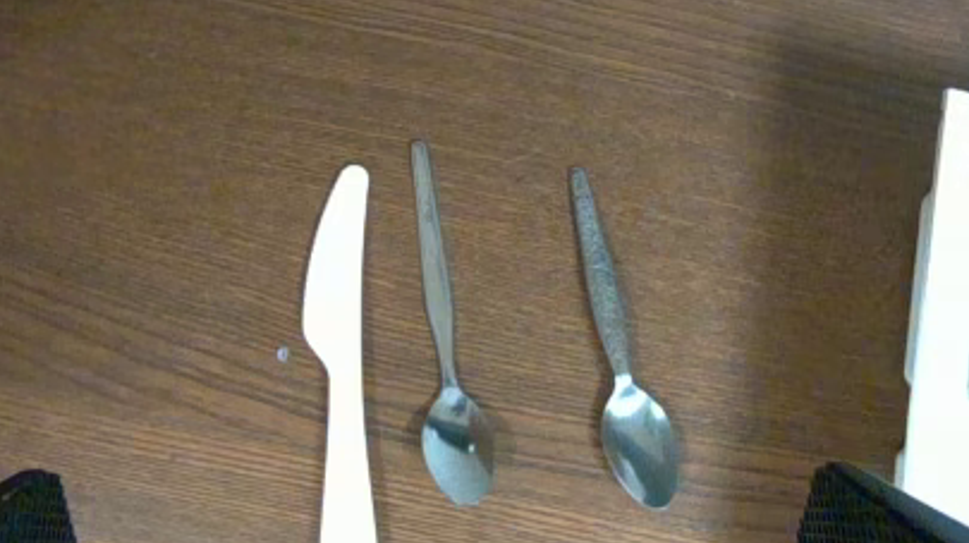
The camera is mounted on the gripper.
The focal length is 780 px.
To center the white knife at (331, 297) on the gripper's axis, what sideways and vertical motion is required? 0.043 m to the left; 0.083 m down.
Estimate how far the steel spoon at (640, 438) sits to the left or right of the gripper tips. 0.076 m to the right.
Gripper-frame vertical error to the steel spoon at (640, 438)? 0.128 m down.
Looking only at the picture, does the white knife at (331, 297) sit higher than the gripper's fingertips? Yes.
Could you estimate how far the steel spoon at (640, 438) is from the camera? 0.297 m.
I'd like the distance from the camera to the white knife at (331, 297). 0.304 m.
